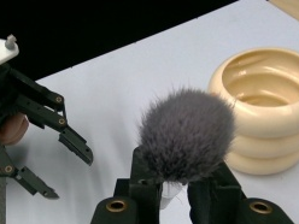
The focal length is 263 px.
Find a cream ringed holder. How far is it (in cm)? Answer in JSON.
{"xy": [269, 108], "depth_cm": 21.1}
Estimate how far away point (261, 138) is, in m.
0.227
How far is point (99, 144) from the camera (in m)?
0.364
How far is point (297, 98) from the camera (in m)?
0.270
